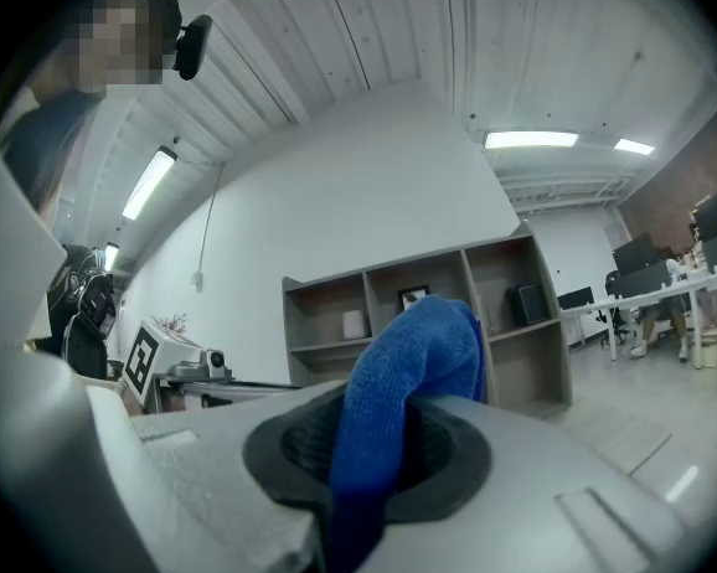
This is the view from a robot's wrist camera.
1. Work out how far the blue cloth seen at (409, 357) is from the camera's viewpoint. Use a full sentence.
The camera's distance to the blue cloth seen at (409, 357) comes out to 7.8 cm.
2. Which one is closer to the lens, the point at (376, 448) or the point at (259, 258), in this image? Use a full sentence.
In the depth comparison of the point at (376, 448) and the point at (259, 258), the closer one is the point at (376, 448).
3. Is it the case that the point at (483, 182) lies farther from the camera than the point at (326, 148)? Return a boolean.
false
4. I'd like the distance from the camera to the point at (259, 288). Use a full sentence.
In this image, the depth of the point at (259, 288) is roughly 95.2 cm.
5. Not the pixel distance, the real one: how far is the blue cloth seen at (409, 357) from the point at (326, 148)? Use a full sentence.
Measured in 3D, the distance from the blue cloth seen at (409, 357) to the point at (326, 148) is 136.9 cm.
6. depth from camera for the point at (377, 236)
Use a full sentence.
The point at (377, 236) appears at a camera distance of 78.8 cm.
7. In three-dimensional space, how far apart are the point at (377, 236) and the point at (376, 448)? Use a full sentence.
The point at (377, 236) and the point at (376, 448) are 78.2 cm apart.
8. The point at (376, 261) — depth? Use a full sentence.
Relative to the camera, the point at (376, 261) sits at a depth of 76.5 cm.
